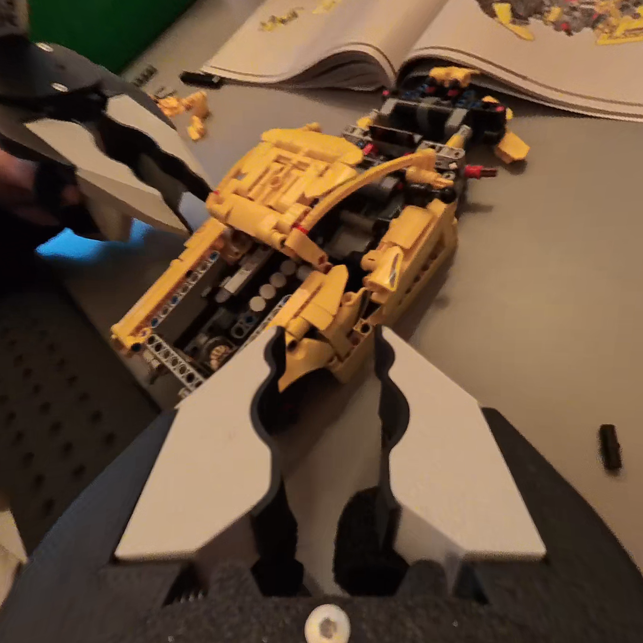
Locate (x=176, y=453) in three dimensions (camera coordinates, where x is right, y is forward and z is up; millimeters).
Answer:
(-31, 79, -29)

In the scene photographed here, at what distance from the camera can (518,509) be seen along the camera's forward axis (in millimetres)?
64

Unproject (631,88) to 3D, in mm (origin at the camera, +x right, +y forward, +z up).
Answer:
(171, 223, 126)

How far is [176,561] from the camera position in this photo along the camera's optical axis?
0.191 feet

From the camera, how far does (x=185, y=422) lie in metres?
0.09

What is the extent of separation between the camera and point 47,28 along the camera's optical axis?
0.49 m

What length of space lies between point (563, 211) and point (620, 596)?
195 millimetres

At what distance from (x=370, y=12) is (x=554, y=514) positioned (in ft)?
1.20

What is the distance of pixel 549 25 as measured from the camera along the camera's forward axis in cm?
25.4

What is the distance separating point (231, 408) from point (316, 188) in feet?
0.38

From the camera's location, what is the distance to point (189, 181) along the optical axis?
0.853 feet

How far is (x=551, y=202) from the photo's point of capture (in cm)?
20.5

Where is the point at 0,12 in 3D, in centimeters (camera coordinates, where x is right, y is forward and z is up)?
(-18.4, 24.9, 17.3)

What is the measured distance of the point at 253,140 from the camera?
350mm

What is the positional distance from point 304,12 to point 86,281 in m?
0.34

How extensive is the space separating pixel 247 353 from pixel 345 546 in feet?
0.33

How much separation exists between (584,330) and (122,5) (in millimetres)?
639

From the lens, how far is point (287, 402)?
20.1 cm
